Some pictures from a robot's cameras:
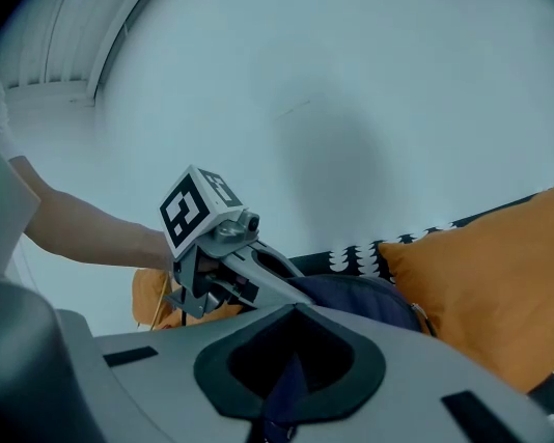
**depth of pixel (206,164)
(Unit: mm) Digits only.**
502

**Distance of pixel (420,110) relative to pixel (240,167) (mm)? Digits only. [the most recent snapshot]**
480

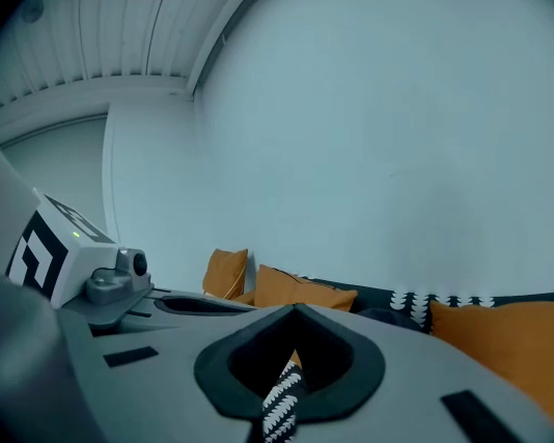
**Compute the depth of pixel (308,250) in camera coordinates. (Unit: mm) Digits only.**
695

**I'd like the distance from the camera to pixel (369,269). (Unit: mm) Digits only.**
480

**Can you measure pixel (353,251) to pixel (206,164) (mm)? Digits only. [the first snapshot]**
522

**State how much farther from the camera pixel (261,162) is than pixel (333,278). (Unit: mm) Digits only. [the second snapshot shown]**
237

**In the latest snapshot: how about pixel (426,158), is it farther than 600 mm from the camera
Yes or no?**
no

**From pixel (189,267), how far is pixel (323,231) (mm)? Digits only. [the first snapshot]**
337

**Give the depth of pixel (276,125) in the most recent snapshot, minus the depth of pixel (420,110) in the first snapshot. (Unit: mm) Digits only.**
506

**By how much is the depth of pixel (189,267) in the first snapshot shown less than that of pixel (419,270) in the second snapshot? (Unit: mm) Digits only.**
213

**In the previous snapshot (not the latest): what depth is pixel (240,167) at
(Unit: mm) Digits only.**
450

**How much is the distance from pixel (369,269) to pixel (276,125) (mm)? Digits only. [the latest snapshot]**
769

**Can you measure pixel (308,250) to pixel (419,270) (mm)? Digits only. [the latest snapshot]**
448

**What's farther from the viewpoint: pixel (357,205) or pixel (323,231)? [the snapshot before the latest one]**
pixel (323,231)

